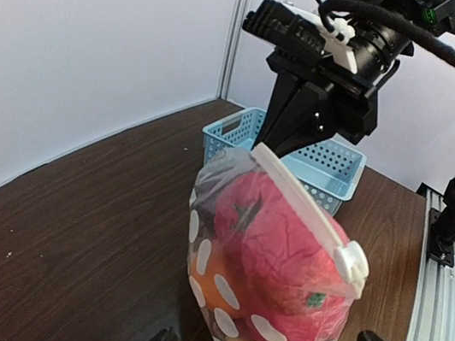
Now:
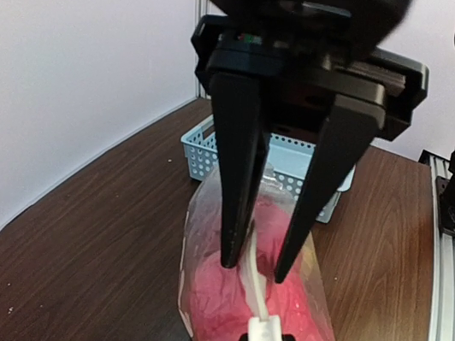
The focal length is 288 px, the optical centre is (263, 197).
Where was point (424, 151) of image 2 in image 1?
[423, 184]
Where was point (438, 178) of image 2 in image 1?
[432, 209]
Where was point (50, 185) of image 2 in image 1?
[67, 149]
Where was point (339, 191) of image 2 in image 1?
[340, 199]
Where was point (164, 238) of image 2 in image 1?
[172, 216]
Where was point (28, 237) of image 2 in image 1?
[39, 191]
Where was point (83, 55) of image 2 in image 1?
[124, 34]
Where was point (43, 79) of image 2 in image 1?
[83, 47]
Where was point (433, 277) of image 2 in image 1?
[415, 294]
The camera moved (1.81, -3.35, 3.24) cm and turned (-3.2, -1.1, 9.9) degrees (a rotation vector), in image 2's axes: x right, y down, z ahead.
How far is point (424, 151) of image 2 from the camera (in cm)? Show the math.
Match in image 1: (423, 184)
Lens distortion: too large to triangulate
Estimated depth: about 70.7 cm
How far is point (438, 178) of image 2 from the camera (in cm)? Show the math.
Match in image 1: (432, 209)
Lens distortion: too large to triangulate
Estimated depth: about 59.7 cm
